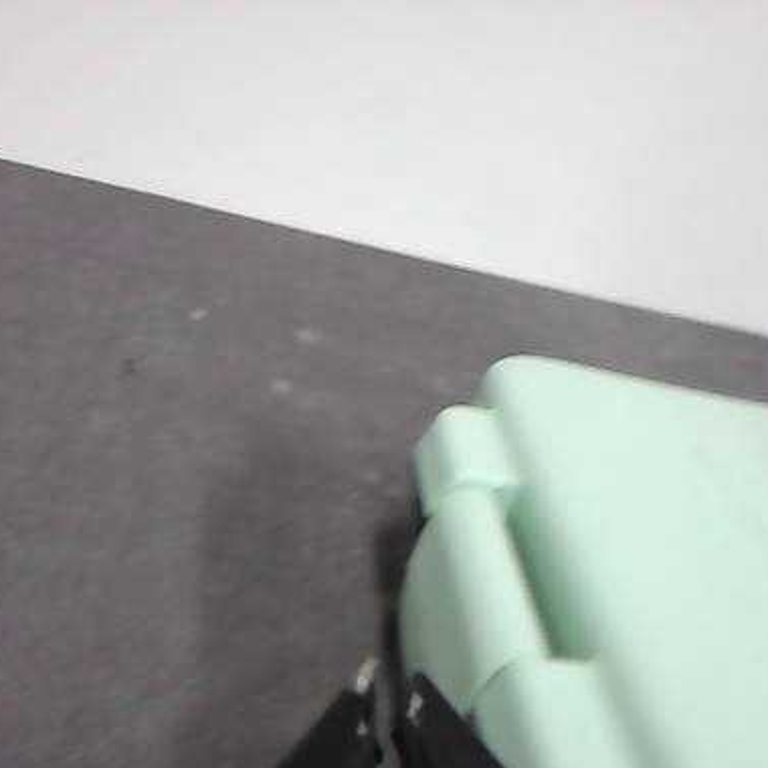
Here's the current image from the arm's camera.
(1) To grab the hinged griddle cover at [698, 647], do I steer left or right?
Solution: right
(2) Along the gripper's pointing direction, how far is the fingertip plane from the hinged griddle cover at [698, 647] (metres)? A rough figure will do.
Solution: roughly 0.09m
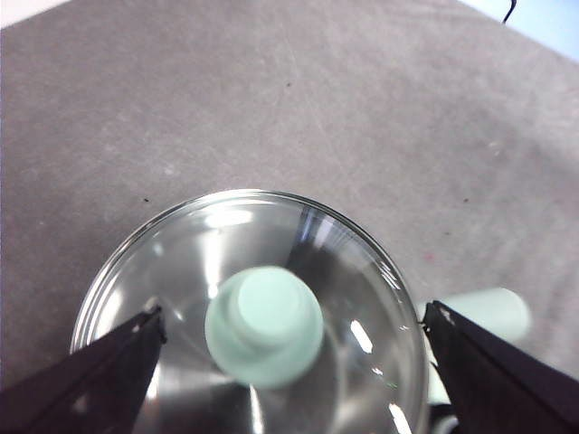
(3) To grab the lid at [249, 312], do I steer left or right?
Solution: left
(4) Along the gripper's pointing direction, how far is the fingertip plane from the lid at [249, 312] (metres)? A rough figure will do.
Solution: roughly 0.03m
